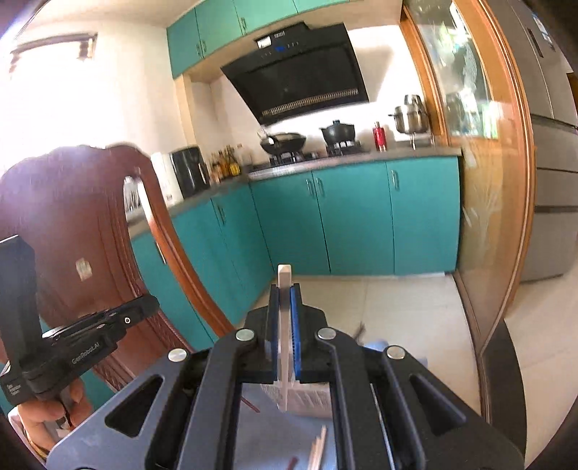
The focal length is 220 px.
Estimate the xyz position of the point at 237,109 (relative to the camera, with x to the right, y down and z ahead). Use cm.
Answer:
(-39.1, -102.7, 159.0)

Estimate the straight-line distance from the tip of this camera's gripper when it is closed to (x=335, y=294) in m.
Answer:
1.263

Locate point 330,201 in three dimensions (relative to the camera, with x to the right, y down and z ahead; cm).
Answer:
(25.6, -19.2, 124.1)

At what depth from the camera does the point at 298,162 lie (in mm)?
1258

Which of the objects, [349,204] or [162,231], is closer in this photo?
[162,231]

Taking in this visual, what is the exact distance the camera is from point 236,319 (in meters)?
1.184

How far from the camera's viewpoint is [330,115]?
1.423 meters

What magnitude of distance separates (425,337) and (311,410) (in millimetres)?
802

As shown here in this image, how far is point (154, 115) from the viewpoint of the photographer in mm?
1159

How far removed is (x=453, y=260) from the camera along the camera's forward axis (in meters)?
1.089

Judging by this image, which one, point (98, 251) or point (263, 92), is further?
point (263, 92)

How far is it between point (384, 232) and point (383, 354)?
1.251 metres

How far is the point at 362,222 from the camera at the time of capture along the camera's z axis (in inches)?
48.15

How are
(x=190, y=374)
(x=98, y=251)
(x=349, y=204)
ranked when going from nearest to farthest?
(x=190, y=374)
(x=98, y=251)
(x=349, y=204)

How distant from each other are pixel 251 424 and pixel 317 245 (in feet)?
3.716

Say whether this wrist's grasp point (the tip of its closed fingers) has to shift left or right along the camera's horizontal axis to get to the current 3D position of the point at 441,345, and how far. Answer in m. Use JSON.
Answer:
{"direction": "right", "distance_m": 0.731}

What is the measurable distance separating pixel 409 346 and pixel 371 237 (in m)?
0.654

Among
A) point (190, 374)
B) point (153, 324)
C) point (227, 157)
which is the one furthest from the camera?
point (227, 157)

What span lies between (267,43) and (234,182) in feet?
3.204

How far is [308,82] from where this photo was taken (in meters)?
1.244

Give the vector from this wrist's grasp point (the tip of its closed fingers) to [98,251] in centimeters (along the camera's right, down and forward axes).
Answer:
(-30.5, -1.0, 14.0)

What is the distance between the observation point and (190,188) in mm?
1105

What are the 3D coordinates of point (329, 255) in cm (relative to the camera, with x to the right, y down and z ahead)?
(28.0, 12.9, 138.5)

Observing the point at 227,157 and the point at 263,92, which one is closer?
the point at 263,92

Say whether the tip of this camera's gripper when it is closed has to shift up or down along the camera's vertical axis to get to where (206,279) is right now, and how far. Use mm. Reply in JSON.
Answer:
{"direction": "down", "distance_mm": 173}

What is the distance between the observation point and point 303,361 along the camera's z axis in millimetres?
68

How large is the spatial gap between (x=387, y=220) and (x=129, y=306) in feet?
4.103
